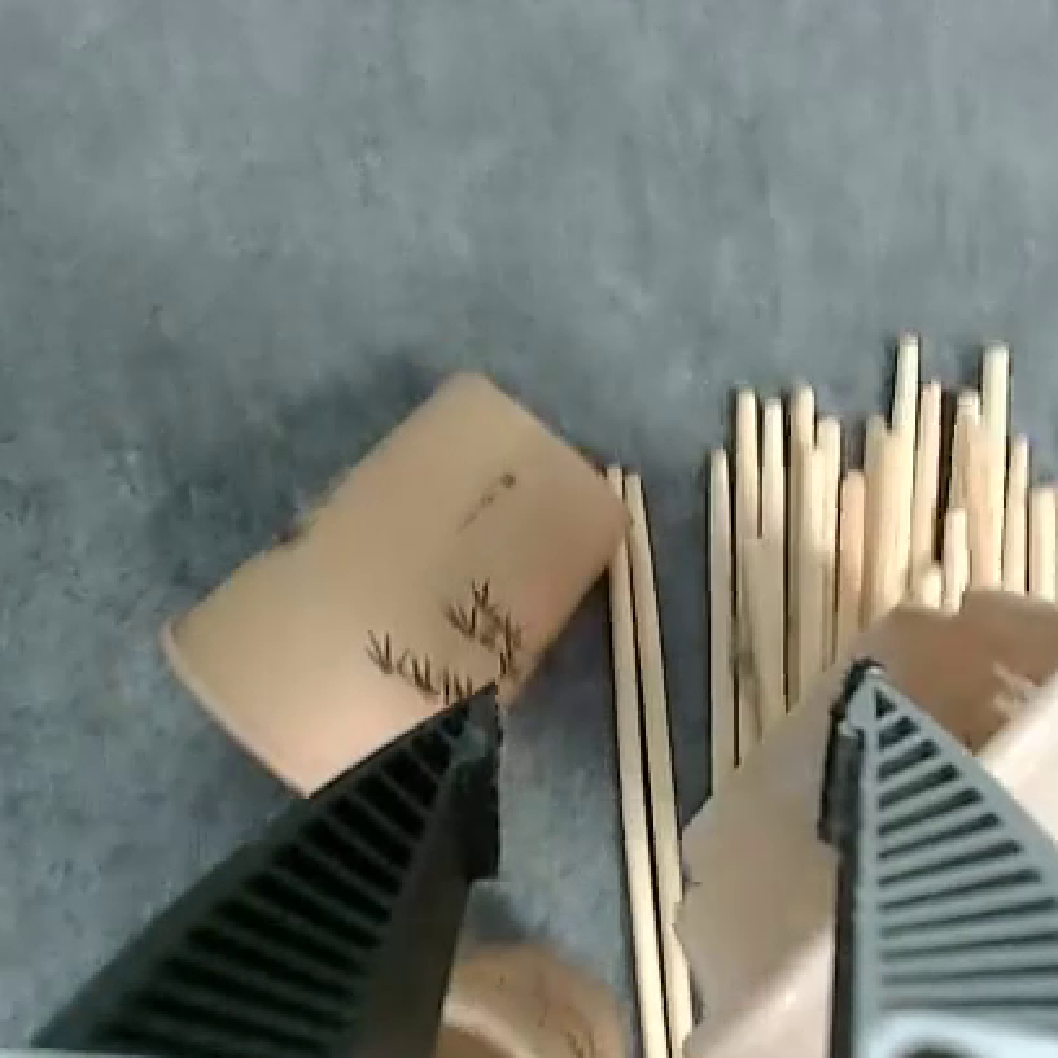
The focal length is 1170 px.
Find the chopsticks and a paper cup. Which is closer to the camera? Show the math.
Chopsticks: pixel (844, 501), depth ≈ 27.3 cm
Paper cup: pixel (387, 576), depth ≈ 23.4 cm
Depths: 23.4 < 27.3
Answer: paper cup
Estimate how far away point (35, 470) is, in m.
0.322
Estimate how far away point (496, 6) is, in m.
0.310
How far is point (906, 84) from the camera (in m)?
0.286
